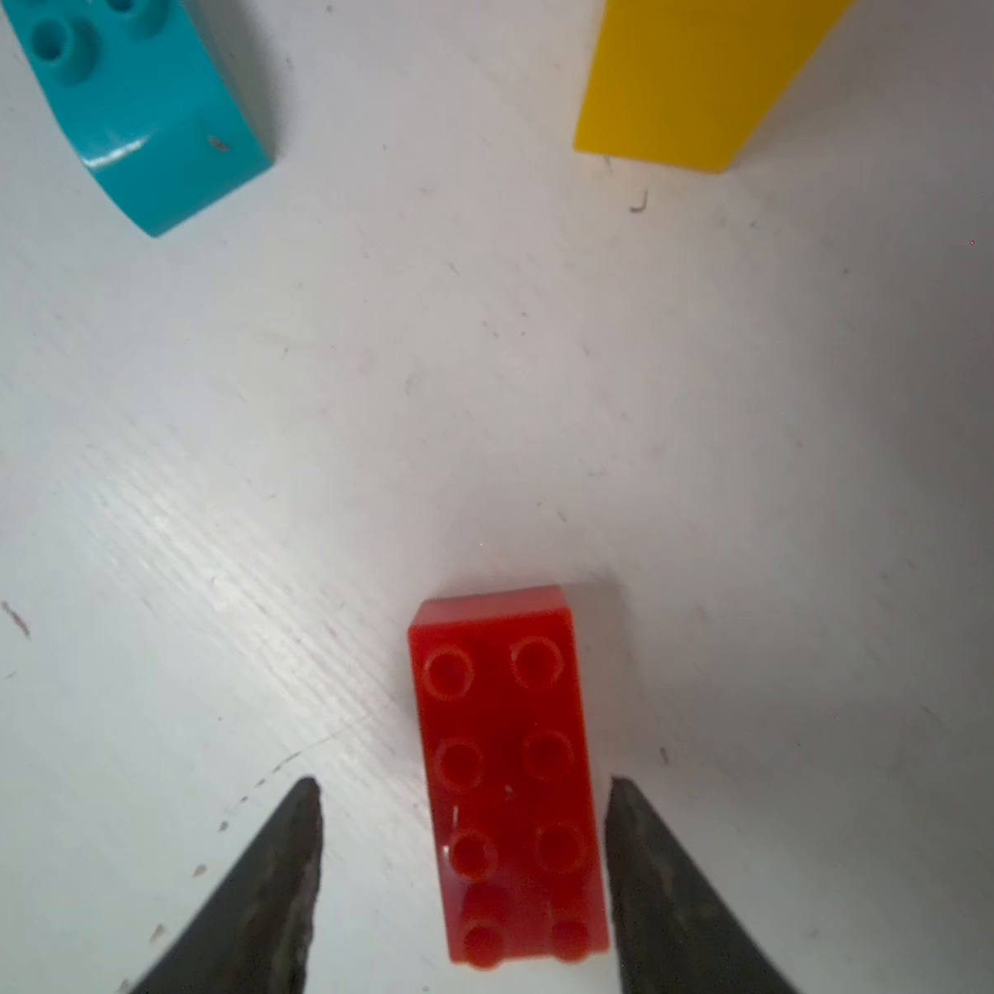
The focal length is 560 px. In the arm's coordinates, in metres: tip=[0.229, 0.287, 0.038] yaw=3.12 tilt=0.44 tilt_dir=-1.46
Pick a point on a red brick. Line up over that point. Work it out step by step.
Red brick: pixel (506, 774)
Going straight down, the gripper lands at: (457, 794)
Gap right in the image ≈ 0.009 m
Gap up in the image ≈ 0.003 m
Image right, in the arm's axes = (cos(yaw), sin(yaw)) = (cos(3.12), sin(3.12)) = (-1.000, 0.022)
Image up, in the arm's axes = (-sin(yaw), cos(yaw)) = (-0.022, -1.000)
Move = gap right · image right + gap up · image up = 0.009 · (-1.000, 0.022) + 0.003 · (-0.022, -1.000) = (-0.009, -0.003) m
Target = tip + move = (0.229, 0.287) + (-0.009, -0.003) = (0.220, 0.284) m
Distance to move = √((-0.009)² + (-0.003)²) = 0.009 m
Already lined up (within 0.02 m)? 0.009 < 0.02, so yes
